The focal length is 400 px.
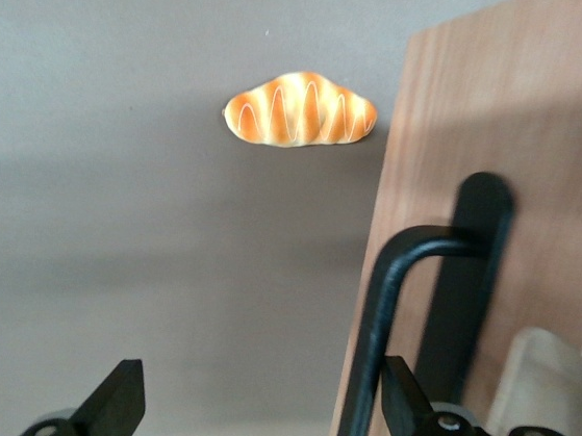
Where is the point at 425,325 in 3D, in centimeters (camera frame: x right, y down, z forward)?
(5.6, 4.5, 16.8)

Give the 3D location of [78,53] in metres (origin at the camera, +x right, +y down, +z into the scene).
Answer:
(-0.175, -0.136, 0.330)

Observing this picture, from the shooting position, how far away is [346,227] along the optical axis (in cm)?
40.9

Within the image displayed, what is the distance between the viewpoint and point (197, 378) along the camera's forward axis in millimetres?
432

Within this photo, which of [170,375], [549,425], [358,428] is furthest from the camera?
[170,375]

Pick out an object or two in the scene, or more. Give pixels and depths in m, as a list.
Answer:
- toy bread roll (301, 109): 0.333 m
- handle bar (385, 314): 0.136 m

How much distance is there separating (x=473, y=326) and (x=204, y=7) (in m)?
0.320

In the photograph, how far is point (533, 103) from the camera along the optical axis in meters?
0.125

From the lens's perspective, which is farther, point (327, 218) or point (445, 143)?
point (327, 218)

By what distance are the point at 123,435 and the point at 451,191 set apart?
14.6 centimetres

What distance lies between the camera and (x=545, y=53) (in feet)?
0.401

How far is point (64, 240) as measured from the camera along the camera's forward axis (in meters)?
0.371

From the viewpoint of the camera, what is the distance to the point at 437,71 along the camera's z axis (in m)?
0.178

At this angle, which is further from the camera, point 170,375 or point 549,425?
point 170,375

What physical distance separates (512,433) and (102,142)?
35.6cm

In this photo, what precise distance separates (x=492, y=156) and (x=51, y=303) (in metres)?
0.401

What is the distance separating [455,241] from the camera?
0.450ft

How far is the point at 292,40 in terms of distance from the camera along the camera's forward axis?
1.158 feet
